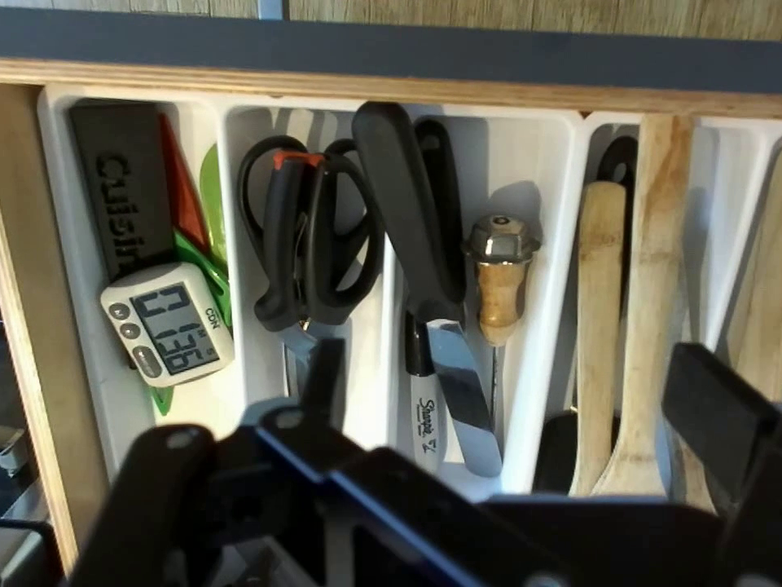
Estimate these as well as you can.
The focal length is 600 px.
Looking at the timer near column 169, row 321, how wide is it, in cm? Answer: 6.4 cm
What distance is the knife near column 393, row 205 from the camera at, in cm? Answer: 30.2 cm
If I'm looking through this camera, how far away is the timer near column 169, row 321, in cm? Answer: 37.7 cm
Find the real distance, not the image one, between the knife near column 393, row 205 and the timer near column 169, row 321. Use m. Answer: 0.171 m
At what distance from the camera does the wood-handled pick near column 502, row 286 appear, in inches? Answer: 13.8 in
